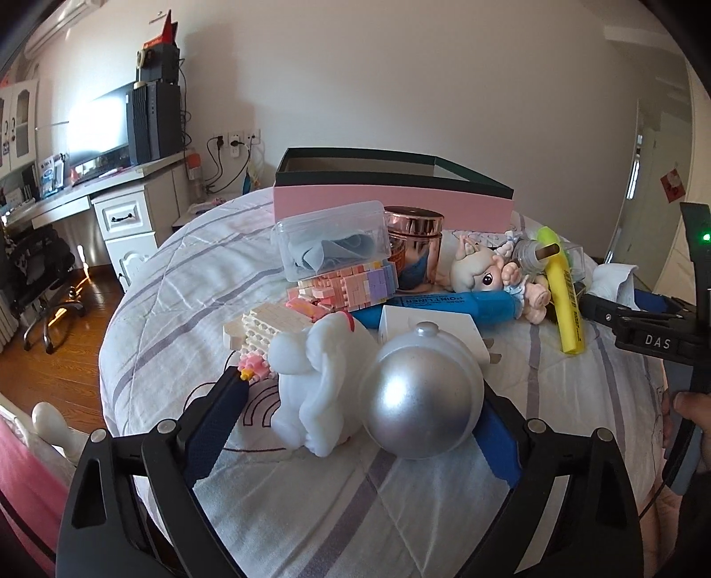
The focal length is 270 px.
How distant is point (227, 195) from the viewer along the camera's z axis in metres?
1.219

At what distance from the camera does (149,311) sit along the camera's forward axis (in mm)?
146

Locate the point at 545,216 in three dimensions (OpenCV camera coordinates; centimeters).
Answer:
(158.6, -61.5, 173.3)

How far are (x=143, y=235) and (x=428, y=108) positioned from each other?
1526 millimetres

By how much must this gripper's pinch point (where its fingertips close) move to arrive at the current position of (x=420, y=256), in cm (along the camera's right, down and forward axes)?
(4.6, -5.8, 4.1)

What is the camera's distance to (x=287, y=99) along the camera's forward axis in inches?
43.21

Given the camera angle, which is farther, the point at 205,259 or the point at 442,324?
the point at 205,259

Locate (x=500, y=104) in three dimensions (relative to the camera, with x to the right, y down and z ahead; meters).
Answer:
(0.946, -1.179, 1.216)

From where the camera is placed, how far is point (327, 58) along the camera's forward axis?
999mm

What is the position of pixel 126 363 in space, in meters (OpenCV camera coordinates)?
(-0.125, 0.040, 0.112)

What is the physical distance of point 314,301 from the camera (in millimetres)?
134

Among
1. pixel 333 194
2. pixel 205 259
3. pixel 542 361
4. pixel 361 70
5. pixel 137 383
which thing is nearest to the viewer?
pixel 137 383

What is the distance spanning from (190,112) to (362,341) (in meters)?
1.560

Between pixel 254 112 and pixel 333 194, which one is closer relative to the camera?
pixel 333 194

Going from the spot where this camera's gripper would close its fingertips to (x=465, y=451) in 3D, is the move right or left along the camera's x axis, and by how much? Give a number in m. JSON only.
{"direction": "right", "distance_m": 0.048}

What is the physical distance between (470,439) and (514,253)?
130 mm

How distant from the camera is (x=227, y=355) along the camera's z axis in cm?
12.6

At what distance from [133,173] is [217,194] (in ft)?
1.833

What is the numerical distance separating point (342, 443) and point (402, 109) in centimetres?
155.4

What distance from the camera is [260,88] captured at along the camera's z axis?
103.4 cm

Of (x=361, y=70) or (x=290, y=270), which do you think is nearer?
(x=290, y=270)

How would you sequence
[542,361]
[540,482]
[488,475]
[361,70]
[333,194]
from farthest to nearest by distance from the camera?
[361,70] → [333,194] → [542,361] → [488,475] → [540,482]

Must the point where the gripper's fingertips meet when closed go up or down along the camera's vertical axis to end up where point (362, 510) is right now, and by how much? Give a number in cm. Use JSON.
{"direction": "down", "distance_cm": 4.1}

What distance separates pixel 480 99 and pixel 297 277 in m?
1.759

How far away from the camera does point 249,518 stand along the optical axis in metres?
0.066

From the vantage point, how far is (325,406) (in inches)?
3.15

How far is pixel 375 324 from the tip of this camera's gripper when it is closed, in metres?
0.027
